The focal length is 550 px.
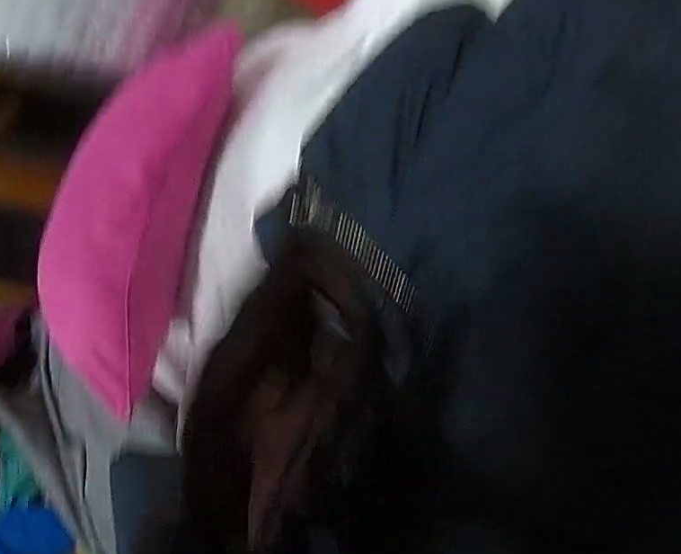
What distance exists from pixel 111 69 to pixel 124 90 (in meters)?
0.422

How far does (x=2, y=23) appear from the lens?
2.483 feet

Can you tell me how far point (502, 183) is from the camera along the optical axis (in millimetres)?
196

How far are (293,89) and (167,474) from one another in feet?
1.172

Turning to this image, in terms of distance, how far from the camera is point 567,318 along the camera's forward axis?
0.553ft

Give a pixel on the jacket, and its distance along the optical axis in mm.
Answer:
(630, 201), 153 mm

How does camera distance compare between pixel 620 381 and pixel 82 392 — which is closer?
pixel 620 381

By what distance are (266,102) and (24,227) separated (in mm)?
620

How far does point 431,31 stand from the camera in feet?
0.737

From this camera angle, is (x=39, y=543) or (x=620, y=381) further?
(x=39, y=543)

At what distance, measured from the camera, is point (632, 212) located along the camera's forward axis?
153mm

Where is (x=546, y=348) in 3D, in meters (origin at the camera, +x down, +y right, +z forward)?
(0.021, 0.068, 0.173)

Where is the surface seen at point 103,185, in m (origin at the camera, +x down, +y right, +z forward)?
(-0.092, -0.216, 0.482)

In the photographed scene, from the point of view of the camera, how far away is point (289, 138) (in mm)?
492

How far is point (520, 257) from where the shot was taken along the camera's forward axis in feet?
0.620

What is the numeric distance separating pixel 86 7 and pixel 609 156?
2.923ft

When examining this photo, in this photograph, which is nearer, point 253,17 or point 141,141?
point 141,141

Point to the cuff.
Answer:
(272, 455)

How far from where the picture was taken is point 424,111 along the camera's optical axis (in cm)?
21.7
